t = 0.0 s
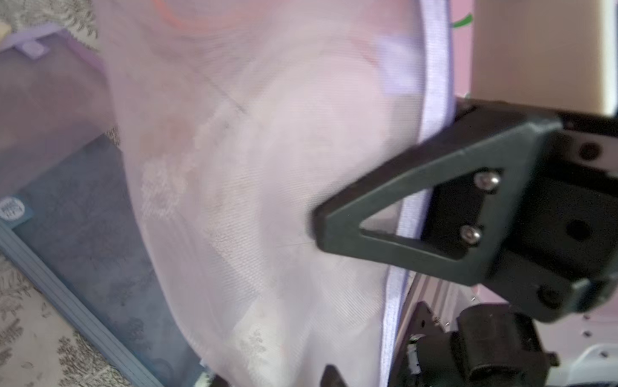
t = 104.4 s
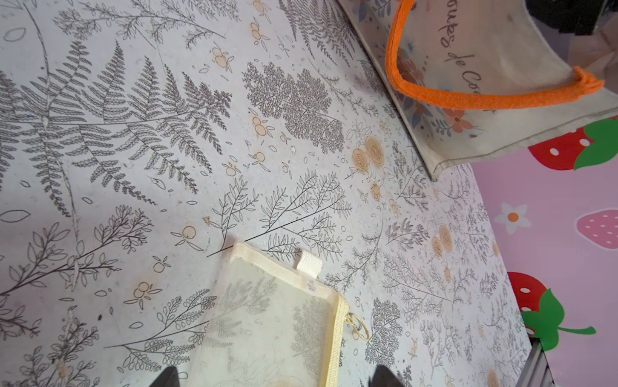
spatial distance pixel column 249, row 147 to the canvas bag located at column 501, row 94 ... 0.259 meters.
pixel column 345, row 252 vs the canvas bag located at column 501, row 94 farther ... The canvas bag located at column 501, row 94.
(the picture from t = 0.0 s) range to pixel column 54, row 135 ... 0.230 meters.
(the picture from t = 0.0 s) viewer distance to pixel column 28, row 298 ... 0.171 meters.
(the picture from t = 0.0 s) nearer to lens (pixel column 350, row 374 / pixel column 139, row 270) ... Pixel column 350, row 374.
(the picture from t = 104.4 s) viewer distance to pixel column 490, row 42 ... 0.302 meters.
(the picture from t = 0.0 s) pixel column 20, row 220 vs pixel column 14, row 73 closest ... Pixel column 20, row 220.
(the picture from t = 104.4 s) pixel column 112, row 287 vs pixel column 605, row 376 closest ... Pixel column 112, row 287.
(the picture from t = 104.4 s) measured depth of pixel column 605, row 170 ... 0.537 meters.
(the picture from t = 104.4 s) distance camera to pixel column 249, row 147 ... 0.229 meters.
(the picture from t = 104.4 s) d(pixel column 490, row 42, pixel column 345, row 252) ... 0.234 meters.
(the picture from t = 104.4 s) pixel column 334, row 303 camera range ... 0.231 meters.
